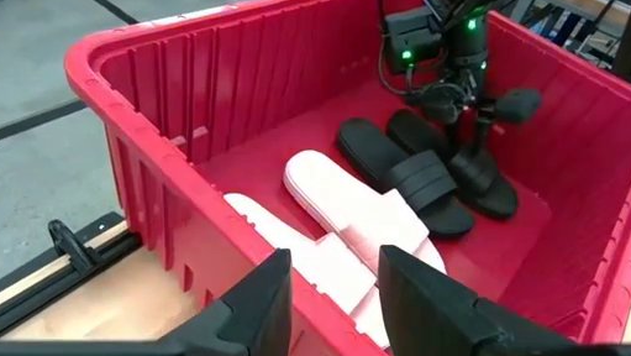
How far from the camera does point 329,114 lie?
0.681 meters

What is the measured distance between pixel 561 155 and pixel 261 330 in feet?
2.207

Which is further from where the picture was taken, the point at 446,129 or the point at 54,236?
the point at 446,129

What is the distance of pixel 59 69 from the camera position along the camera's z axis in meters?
2.027

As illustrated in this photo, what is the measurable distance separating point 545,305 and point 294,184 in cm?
31.2

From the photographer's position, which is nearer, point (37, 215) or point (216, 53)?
point (216, 53)

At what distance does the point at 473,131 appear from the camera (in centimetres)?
59.0

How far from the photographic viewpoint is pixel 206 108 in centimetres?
47.8

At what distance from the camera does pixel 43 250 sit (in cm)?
133.7

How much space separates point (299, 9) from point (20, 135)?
5.631 feet

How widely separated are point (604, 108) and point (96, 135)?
71.83 inches

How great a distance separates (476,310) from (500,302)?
479 mm

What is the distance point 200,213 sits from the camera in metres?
0.252

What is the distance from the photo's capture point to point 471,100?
53.8 cm

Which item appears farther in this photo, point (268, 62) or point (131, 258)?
point (268, 62)

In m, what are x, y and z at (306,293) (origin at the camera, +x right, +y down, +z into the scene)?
(-0.005, 0.068, 0.233)

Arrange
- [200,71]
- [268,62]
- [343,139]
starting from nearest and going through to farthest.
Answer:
[200,71] < [268,62] < [343,139]

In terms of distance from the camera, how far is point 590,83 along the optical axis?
55.5 centimetres

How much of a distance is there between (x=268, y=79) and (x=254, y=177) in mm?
131

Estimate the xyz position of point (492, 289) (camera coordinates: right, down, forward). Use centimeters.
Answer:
(22.6, 14.4, 51.2)

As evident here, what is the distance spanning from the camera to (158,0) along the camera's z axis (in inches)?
108.92

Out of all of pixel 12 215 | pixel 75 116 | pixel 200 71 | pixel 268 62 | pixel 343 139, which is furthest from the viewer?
pixel 75 116

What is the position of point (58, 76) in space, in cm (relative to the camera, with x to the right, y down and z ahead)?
(-129.9, -51.5, 198.6)
